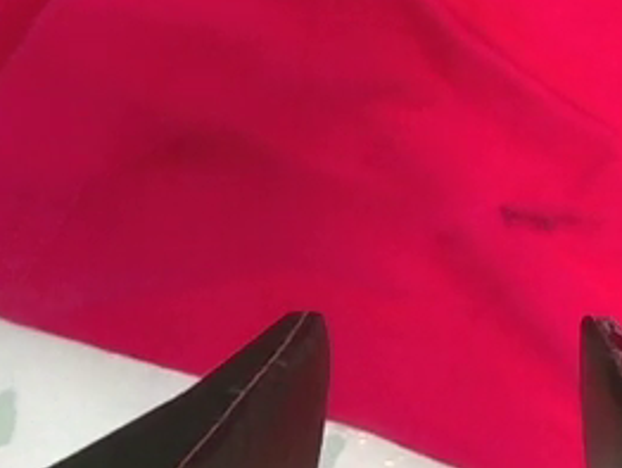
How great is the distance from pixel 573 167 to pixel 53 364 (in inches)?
4.87

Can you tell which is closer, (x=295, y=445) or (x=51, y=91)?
(x=295, y=445)

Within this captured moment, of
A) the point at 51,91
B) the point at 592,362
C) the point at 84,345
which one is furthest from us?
the point at 84,345

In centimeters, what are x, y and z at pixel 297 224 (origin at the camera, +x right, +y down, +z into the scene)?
(-0.2, -0.2, 20.9)

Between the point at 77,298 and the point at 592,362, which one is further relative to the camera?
the point at 77,298

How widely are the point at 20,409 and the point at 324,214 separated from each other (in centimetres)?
7.6

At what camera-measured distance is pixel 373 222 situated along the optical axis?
8.34 inches

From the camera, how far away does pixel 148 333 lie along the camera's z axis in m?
0.21

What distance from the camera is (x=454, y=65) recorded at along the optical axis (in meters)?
0.20

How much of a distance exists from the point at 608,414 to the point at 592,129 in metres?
0.12

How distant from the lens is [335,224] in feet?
0.69

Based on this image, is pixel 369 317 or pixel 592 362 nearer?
pixel 592 362

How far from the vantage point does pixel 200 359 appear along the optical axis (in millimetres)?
215

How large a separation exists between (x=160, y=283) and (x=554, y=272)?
0.09 metres

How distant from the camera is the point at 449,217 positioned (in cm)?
21.5

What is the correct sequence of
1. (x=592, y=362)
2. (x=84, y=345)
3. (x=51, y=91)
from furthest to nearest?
(x=84, y=345) > (x=51, y=91) > (x=592, y=362)

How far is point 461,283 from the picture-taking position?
22.1 cm

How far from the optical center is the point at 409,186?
21.0cm

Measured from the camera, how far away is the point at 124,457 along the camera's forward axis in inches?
3.73

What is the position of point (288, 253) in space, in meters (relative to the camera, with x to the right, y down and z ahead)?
(-0.004, 0.004, 0.210)

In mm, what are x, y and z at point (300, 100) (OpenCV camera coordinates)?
(-2, -28, 199)

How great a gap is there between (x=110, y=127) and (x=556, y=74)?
98 mm
